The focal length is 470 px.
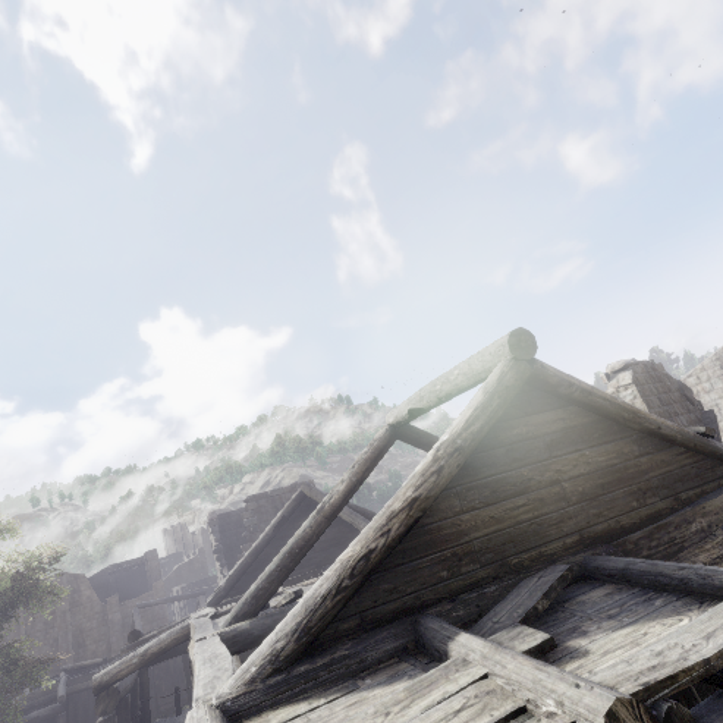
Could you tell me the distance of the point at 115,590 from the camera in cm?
6094

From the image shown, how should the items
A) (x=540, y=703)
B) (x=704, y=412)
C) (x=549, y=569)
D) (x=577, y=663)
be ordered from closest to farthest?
(x=540, y=703), (x=577, y=663), (x=549, y=569), (x=704, y=412)

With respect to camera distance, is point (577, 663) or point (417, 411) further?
point (417, 411)

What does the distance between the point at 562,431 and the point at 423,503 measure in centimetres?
240

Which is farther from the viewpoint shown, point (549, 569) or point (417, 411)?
point (417, 411)

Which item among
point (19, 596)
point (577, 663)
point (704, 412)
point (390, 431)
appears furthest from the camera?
point (19, 596)

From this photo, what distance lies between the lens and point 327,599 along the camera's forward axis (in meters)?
4.59

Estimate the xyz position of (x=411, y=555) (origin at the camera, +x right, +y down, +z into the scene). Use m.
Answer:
(0.53, 2.12, 5.12)

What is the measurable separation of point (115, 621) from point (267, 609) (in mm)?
54968

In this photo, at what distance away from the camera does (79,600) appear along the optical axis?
171ft

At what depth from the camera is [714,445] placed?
7181 millimetres

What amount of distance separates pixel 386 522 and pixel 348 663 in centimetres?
133

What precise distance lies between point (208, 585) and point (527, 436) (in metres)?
76.2

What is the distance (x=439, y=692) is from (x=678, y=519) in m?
4.64

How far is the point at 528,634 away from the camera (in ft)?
13.3

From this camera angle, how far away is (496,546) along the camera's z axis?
5.51 m

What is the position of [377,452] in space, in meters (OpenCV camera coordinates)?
(0.33, 2.02, 10.27)

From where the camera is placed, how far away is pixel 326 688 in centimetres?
417

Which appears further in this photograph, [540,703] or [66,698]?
[66,698]

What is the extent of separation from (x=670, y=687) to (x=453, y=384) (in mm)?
4831

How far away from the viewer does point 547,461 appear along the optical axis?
616 cm

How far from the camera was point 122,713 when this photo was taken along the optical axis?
12368 mm

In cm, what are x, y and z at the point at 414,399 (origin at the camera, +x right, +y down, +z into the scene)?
(101, 78, 918)
